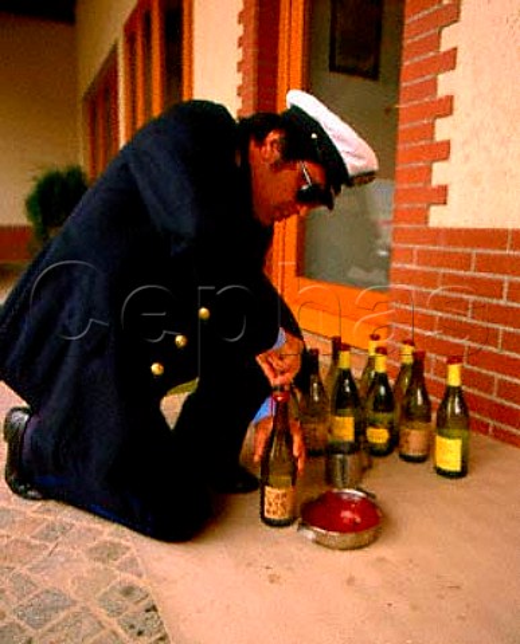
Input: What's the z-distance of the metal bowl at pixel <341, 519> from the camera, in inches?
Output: 84.5 inches.
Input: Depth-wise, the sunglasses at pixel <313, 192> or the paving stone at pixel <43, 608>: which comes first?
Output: The paving stone.
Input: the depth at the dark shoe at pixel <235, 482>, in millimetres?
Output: 2344 millimetres.
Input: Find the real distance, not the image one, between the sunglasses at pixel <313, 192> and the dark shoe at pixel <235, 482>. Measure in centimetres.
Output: 72.3 centimetres.
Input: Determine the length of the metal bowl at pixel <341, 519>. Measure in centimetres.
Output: 18.5 centimetres.
